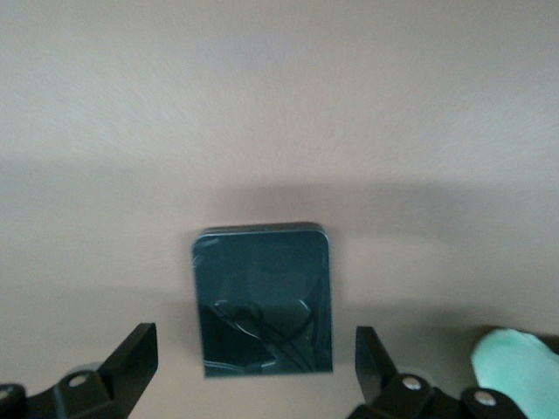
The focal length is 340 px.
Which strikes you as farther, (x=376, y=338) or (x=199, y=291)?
(x=199, y=291)

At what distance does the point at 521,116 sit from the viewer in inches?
7.14

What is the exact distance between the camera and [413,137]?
0.18 metres

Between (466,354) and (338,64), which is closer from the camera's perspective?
(338,64)

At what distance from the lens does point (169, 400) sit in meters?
0.21

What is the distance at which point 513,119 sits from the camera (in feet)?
0.60

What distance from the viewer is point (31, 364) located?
0.671 feet

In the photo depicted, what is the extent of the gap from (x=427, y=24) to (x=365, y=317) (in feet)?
0.54

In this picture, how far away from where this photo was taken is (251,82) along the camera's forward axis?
18.1cm

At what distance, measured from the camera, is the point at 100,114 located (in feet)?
0.60

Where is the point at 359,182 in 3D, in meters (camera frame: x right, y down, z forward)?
(0.043, -0.016, 0.188)

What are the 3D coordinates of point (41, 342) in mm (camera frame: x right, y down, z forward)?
(-145, 80, 203)

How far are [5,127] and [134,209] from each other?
0.08 metres

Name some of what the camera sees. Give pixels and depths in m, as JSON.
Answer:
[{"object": "phone", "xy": [262, 299], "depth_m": 0.186}]

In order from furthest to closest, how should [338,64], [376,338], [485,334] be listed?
[485,334]
[338,64]
[376,338]

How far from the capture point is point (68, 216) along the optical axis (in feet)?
0.63

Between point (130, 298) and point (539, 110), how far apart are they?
0.828 ft

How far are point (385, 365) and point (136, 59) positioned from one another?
187 millimetres
